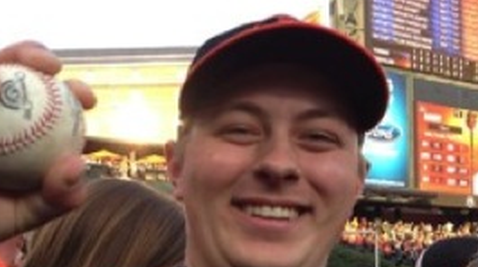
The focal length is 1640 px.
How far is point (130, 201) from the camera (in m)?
2.225
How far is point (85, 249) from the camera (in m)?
2.169
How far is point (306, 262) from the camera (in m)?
1.583
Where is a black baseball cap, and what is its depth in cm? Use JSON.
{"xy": [290, 51], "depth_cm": 158.0}
